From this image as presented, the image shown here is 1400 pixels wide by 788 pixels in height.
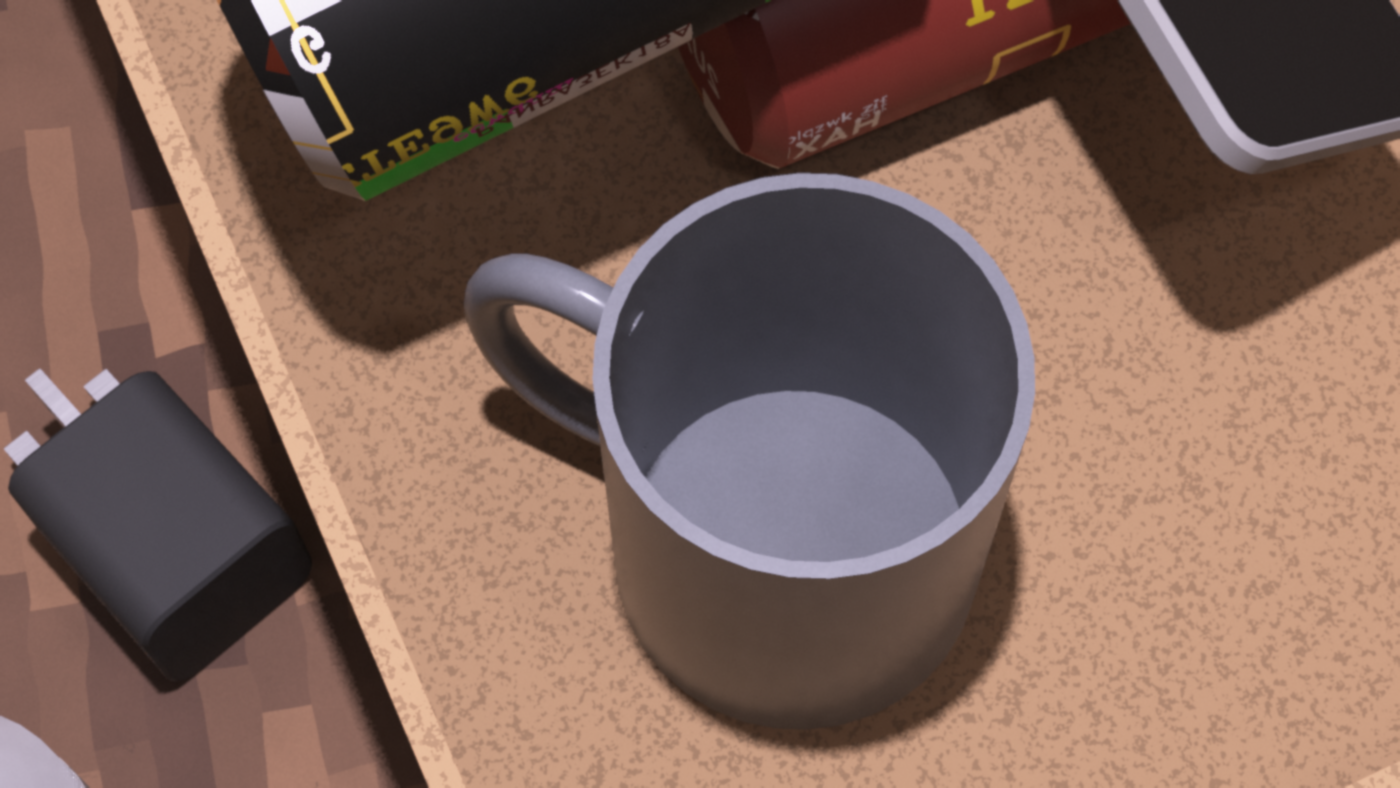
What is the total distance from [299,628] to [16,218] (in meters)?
0.125

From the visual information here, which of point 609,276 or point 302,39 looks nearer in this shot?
point 302,39

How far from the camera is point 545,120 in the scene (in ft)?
1.835

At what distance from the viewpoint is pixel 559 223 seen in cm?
54.8

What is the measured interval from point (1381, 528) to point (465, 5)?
23.5 centimetres

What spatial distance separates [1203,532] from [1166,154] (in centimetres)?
9.5

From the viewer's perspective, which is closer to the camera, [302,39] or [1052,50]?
[302,39]

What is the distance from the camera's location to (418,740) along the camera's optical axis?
1.246 ft

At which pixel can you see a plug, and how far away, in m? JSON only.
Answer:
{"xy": [157, 519], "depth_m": 0.483}

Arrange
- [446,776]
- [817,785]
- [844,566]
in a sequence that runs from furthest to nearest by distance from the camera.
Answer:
1. [817,785]
2. [844,566]
3. [446,776]

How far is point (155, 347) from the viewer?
0.540 m

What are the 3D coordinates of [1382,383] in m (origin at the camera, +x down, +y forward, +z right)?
(-0.002, 0.531, 0.155)

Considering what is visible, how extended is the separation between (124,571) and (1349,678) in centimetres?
26.0

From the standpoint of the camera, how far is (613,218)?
549 millimetres

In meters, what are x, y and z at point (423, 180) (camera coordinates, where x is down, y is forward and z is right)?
(-0.050, 0.553, -0.065)

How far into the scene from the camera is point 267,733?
1.653 feet

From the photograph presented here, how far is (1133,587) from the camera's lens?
0.512 metres

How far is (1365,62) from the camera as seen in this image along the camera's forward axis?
0.482 metres
